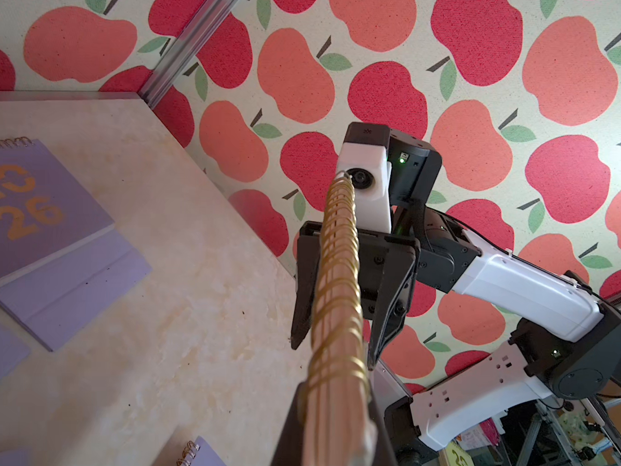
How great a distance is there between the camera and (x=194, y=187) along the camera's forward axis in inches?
24.66

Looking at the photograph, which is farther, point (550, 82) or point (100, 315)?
point (550, 82)

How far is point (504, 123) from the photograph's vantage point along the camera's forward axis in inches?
23.72

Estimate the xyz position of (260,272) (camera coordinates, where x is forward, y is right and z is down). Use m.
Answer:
(0.649, -0.101, 0.076)

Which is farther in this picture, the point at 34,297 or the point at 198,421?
the point at 198,421

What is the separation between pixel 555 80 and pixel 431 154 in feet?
1.67

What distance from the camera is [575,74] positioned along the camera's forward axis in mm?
549

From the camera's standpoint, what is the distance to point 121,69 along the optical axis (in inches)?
23.43

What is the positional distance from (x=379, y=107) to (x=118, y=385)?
60.6cm

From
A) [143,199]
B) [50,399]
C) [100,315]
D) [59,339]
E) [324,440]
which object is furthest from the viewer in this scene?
[143,199]

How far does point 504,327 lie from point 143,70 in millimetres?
1002

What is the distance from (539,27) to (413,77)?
230mm

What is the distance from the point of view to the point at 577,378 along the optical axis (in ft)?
1.24

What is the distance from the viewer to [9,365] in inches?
11.20

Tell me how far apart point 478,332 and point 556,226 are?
0.30 m

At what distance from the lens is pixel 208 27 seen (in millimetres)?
630

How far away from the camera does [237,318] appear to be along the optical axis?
0.53m

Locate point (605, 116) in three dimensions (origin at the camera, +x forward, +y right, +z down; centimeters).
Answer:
(56.5, 56.9, -21.0)

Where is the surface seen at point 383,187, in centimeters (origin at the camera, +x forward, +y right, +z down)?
(19.0, 4.6, -2.7)

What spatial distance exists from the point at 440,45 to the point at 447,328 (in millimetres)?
626

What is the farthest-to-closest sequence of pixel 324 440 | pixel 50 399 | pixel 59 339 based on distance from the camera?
pixel 59 339, pixel 50 399, pixel 324 440

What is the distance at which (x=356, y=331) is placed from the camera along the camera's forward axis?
8.5cm

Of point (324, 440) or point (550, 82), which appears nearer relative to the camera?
point (324, 440)
